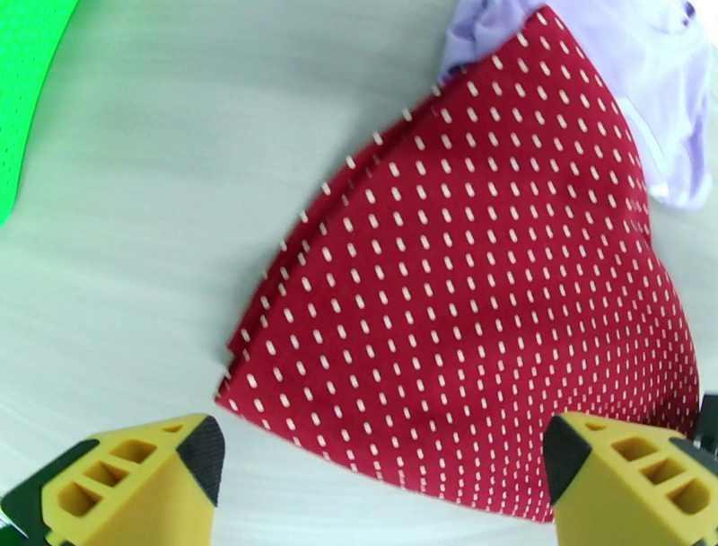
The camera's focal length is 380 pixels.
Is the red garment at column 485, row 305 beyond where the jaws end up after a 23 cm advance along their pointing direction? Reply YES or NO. NO
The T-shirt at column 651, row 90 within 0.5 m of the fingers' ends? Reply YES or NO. YES
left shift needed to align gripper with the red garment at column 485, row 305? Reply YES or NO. NO
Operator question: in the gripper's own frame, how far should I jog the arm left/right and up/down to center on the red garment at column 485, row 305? right by 6.2 cm, then down by 2.8 cm
